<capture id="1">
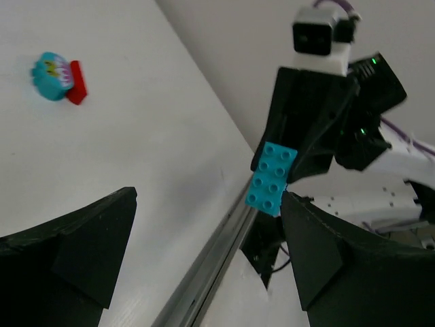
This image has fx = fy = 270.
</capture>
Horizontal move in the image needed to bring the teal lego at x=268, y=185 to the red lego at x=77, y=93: left.
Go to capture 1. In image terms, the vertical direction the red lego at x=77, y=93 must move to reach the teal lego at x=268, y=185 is down.
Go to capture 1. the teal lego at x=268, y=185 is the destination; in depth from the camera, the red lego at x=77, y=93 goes closer
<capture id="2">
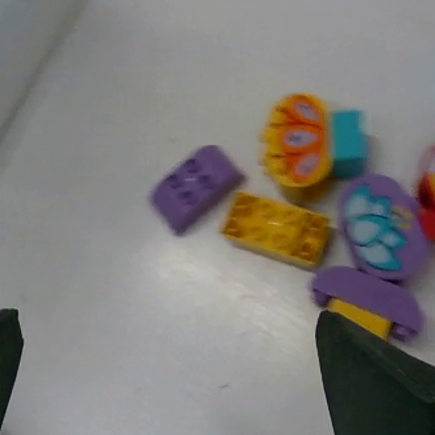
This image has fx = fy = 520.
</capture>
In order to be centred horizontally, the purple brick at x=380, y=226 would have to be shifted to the left.
